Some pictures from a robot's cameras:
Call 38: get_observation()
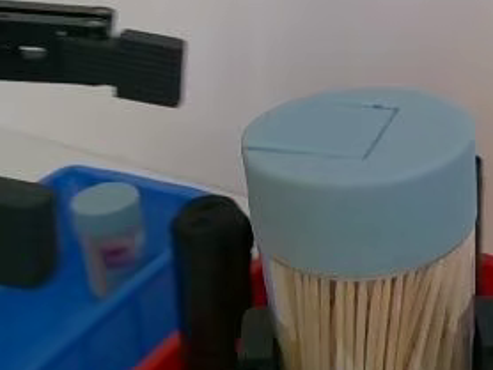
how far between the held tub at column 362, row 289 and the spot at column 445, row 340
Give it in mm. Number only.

24

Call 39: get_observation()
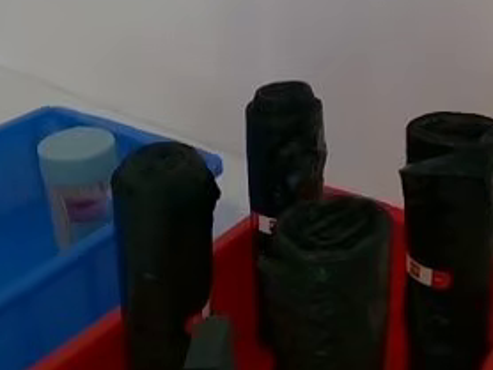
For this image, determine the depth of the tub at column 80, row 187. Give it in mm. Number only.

485

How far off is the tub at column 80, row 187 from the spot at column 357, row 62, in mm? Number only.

210

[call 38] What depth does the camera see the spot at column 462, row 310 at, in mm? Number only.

138

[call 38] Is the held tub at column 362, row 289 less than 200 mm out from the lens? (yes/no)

yes

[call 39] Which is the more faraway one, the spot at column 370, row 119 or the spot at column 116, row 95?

spot at column 116, row 95

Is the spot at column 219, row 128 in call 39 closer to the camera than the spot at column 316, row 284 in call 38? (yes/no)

no

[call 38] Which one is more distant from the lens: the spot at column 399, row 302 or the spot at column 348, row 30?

spot at column 348, row 30

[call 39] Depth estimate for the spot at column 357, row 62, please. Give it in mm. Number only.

507

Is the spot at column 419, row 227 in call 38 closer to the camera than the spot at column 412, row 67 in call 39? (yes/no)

yes

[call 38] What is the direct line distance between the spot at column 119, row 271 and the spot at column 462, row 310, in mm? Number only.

450

